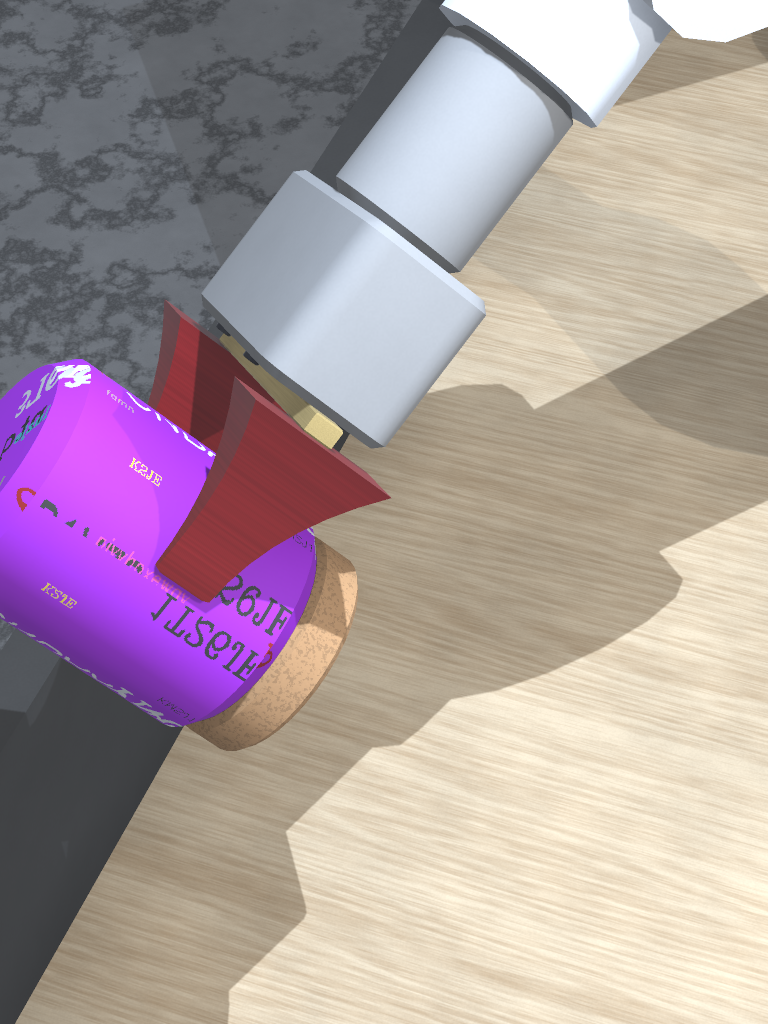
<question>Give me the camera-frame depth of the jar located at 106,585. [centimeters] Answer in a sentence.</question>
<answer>From the lens, the jar located at 106,585 is about 64.9 centimetres away.</answer>
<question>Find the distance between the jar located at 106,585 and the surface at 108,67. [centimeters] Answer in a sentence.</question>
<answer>The distance of the jar located at 106,585 from the surface at 108,67 is about 169.8 centimetres.</answer>
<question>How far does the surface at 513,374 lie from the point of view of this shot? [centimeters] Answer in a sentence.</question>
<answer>The camera is separated from the surface at 513,374 by 109.2 centimetres.</answer>
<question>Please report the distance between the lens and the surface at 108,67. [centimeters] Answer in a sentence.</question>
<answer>The depth at the surface at 108,67 is 228.4 centimetres.</answer>
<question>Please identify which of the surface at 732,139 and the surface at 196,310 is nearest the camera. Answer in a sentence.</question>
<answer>When the surface at 732,139 and the surface at 196,310 are compared by distance to the camera, the closer is the surface at 732,139.</answer>
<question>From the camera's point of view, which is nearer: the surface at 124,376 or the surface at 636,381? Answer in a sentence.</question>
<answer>Weighing the surface at 124,376 against the surface at 636,381 for camera distance, the nearer is the surface at 636,381.</answer>
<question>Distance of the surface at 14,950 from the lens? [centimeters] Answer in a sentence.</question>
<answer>The estimated depth of the surface at 14,950 from the camera is 85.9 centimetres.</answer>
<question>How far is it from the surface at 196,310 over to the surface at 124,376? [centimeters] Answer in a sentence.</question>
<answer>The direct distance between the surface at 196,310 and the surface at 124,376 works out to 9.3 centimetres.</answer>
